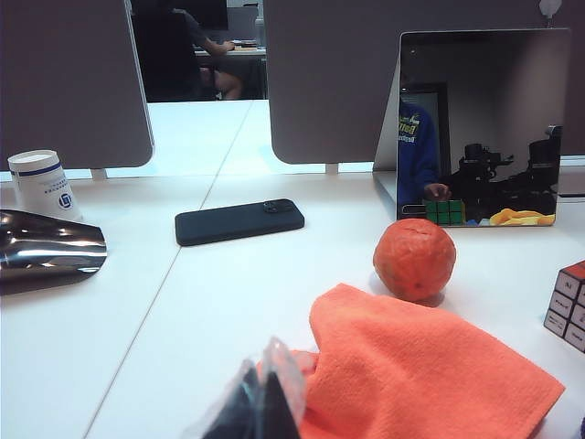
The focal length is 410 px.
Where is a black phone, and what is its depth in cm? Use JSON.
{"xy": [239, 221], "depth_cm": 53.2}
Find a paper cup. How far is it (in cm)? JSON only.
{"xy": [43, 187], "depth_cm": 51.1}
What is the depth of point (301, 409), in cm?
26.4
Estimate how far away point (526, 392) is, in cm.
24.5
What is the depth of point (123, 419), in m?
0.282
